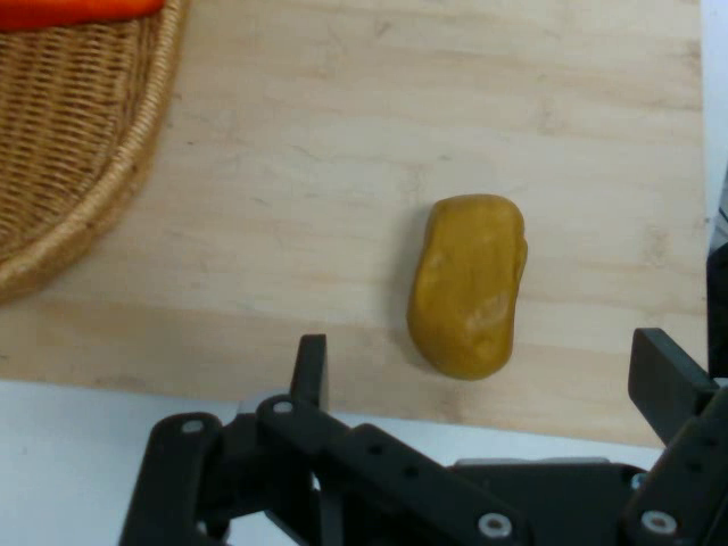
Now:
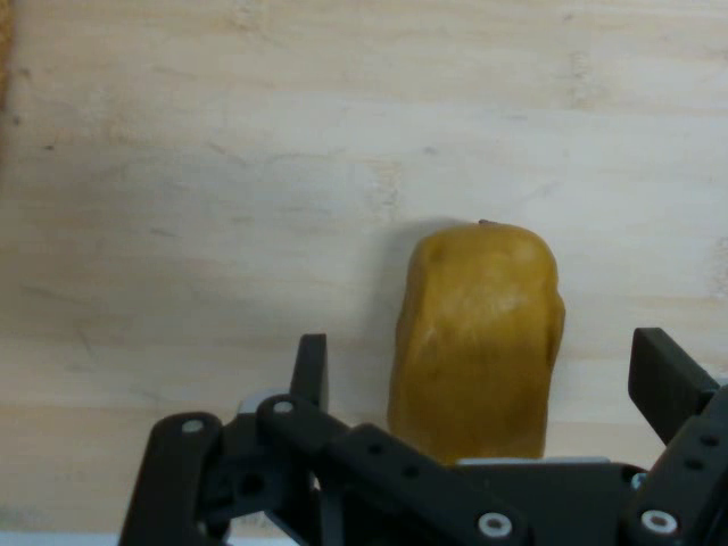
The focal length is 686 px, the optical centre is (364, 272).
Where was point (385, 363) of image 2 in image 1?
[406, 296]
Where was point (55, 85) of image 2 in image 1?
[197, 105]
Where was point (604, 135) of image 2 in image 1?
[566, 153]
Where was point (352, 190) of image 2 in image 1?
[389, 180]
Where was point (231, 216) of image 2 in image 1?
[307, 193]
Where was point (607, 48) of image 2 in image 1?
[570, 97]
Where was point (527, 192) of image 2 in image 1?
[511, 188]
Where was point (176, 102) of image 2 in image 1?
[276, 119]
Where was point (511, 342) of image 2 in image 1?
[490, 262]
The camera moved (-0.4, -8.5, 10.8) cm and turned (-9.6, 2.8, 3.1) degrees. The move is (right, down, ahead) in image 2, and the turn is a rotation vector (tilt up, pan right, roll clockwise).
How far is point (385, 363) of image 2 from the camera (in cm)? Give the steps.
Same point in image 1: (406, 296)
Lens distortion: small
Without the rotation = (406, 296) rotated by (9.6, -2.8, -3.1) degrees = (371, 179)
Disparity in y = 179 − 363 = -184 px
Pixels from centre = 179 − 272 = -93 px
Depth = (focal length × move down − pixels from centre × move ahead) ÷ disparity = (686 × (-8.5) − (-93) × 10.8) ÷ (-184) = (-5831 − (-1004.4)) ÷ (-184) = -4826.6 ÷ (-184) = 26.2 cm
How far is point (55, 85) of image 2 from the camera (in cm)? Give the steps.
Same point in image 1: (197, 105)
Lens distortion: small
Without the rotation = (197, 105) rotated by (9.6, -2.8, -3.1) degrees = (138, -15)
Disparity in y = -15 − 85 = -100 px
Pixels from centre = -15 − 272 = -287 px
Depth = (focal length × move down − pixels from centre × move ahead) ÷ disparity = (686 × (-8.5) − (-287) × 10.8) ÷ (-100) = (-5831 − (-3099.6)) ÷ (-100) = -2731.4 ÷ (-100) = 27.3 cm
